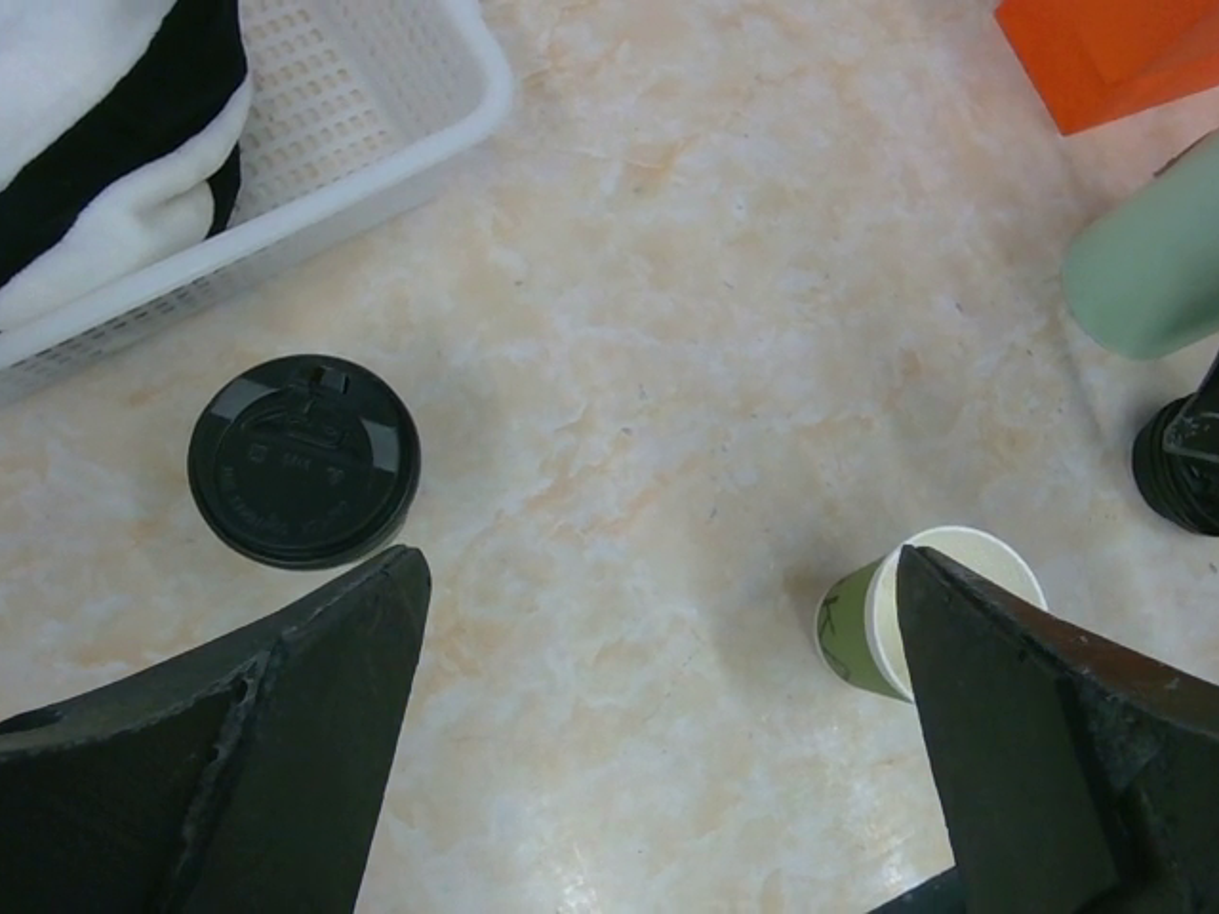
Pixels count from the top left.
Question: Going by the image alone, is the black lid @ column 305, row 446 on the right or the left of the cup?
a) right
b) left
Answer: b) left

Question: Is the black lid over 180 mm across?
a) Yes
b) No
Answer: b) No

